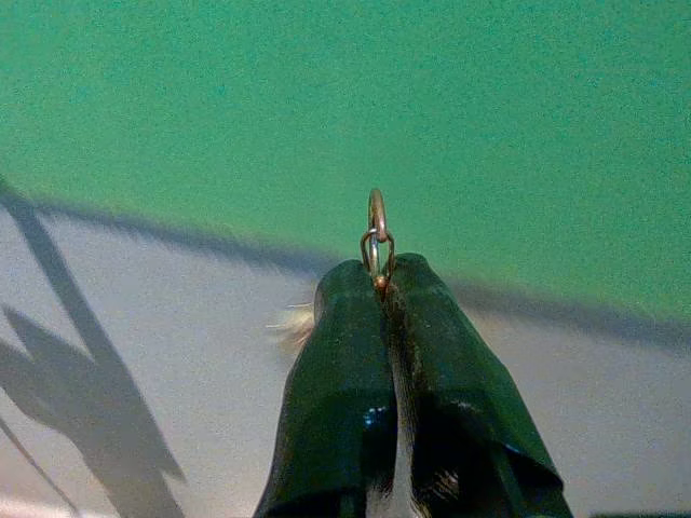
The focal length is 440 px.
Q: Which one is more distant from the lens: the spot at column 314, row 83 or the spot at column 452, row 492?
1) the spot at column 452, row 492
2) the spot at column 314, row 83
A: 2
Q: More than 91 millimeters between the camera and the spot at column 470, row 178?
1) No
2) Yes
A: 2
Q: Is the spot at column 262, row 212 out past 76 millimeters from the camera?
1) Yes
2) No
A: 1
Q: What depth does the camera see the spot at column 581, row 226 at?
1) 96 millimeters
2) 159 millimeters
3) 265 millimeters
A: 2
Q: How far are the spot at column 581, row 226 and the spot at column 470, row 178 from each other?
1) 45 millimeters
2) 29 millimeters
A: 1
